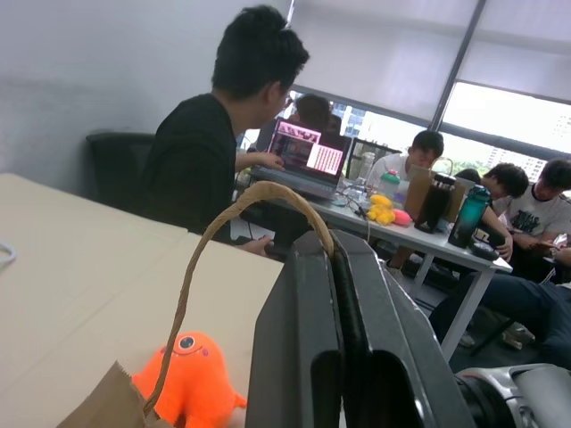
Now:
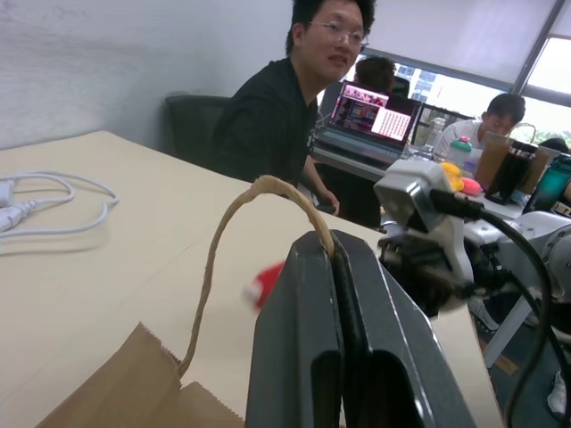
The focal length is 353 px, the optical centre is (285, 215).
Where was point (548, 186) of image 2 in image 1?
[467, 215]
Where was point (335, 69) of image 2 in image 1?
[268, 106]
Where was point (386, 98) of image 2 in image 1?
[319, 134]
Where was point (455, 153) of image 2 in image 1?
[385, 185]
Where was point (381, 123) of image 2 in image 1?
[315, 158]
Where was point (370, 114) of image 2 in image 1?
[305, 150]
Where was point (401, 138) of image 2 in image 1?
[334, 172]
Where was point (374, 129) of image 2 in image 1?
[309, 164]
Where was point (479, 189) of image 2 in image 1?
[409, 219]
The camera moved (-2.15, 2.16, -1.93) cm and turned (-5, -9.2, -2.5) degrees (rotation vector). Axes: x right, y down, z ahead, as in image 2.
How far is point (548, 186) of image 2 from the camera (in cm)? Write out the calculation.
Same point in image 1: (467, 215)
Lens distortion: small
With the camera's turn undone = (467, 215) rotated by (5, 9.2, 2.5) degrees = (547, 193)
Shift in y = 193 - 186 = 7 px, too small to triangulate
Depth ≈ 101.1 cm
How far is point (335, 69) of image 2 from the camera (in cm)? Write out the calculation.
Same point in image 1: (268, 106)
Lens distortion: small
With the camera's turn undone = (268, 106) rotated by (5, 9.2, 2.5) degrees = (331, 71)
Shift in x = 331 - 335 = -4 px, too small to triangulate
Depth ≈ 88.1 cm
